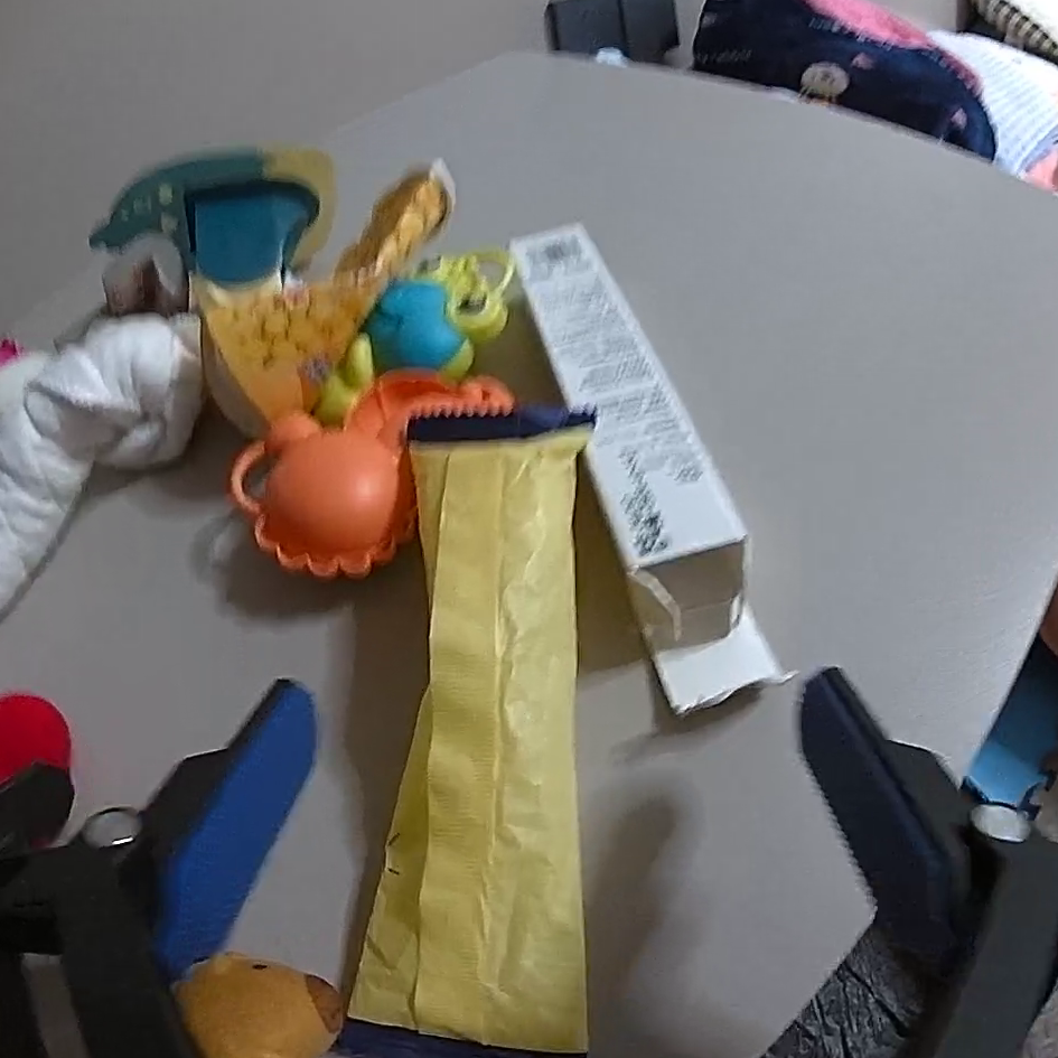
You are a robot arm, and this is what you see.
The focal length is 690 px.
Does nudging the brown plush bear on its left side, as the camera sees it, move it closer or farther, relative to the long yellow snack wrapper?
Closer.

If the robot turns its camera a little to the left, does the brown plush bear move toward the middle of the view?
Yes.

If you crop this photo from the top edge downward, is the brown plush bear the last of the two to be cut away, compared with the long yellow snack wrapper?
Yes.

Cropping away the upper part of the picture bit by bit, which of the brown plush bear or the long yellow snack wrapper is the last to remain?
The brown plush bear.

